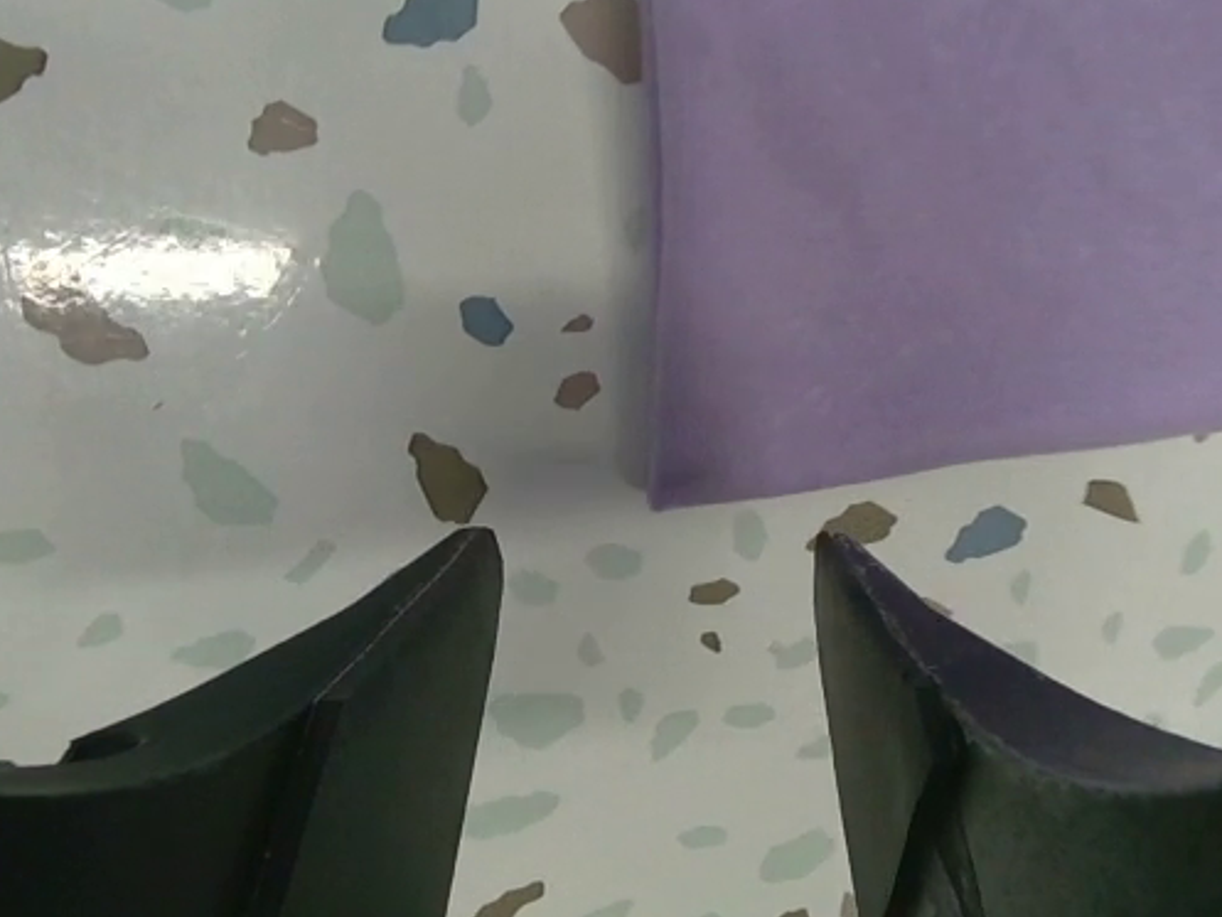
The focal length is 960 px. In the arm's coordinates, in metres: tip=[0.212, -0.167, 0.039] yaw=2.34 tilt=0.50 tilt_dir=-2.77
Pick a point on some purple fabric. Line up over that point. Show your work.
Purple fabric: pixel (1070, 102)
Going straight down, the gripper lands at: (623, 457)
Offset right in the picture: about 0.083 m
Offset up in the picture: about 0.063 m
Picture right, in the arm's axes = (cos(yaw), sin(yaw)) = (cos(2.34), sin(2.34)) = (-0.696, 0.718)
Picture up, in the arm's axes = (-sin(yaw), cos(yaw)) = (-0.718, -0.696)
Move = offset right * picture right + offset up * picture up = 0.083 * (-0.696, 0.718) + 0.063 * (-0.718, -0.696) = (-0.103, 0.016) m
New position = tip + move = (0.212, -0.167) + (-0.103, 0.016) = (0.109, -0.151) m
Length of the move = sqrt((-0.103)^2 + 0.016^2) = 0.104 m
Already lined up (within 0.02 m)? 0.104 >= 0.02, so no
